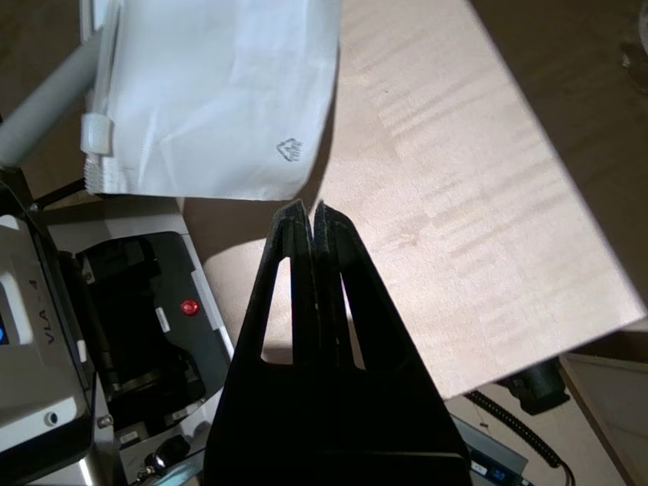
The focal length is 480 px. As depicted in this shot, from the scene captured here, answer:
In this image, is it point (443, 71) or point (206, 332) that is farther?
point (206, 332)

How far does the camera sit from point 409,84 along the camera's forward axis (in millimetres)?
290

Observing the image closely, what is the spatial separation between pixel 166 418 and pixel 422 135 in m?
0.733

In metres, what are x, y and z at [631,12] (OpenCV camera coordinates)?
(0.175, -0.133, 0.296)

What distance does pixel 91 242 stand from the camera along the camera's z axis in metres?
0.798

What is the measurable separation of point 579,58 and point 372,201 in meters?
0.145

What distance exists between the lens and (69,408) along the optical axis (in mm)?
393

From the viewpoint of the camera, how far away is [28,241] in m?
0.427

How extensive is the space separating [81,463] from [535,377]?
1.145 feet

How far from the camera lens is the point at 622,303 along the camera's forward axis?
10.66 inches

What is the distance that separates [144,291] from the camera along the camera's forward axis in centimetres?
82.2

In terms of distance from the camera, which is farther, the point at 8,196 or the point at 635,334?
the point at 8,196

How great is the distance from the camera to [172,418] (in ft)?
2.719

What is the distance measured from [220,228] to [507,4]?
8.49 inches

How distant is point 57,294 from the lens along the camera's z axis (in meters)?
0.437

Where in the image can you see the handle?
(43, 109)

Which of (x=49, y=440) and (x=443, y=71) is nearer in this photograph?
(x=443, y=71)

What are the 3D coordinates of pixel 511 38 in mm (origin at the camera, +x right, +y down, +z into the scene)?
(108, -120, 294)
